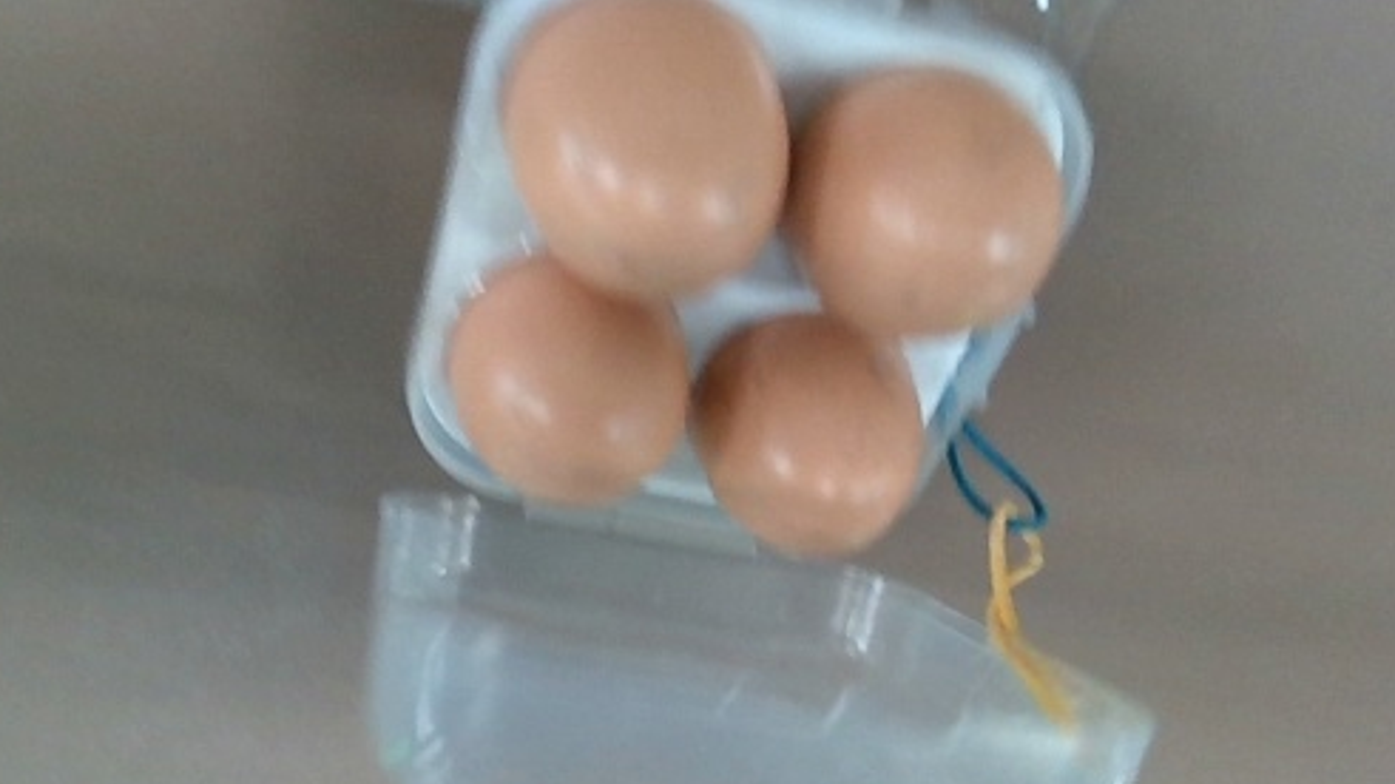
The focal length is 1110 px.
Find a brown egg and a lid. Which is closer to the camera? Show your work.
Brown egg: pixel (646, 132), depth ≈ 15.9 cm
Lid: pixel (748, 722), depth ≈ 19.6 cm
Depths: 15.9 < 19.6
Answer: brown egg
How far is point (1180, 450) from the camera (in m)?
0.261
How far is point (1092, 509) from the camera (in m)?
0.270
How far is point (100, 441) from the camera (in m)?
0.238
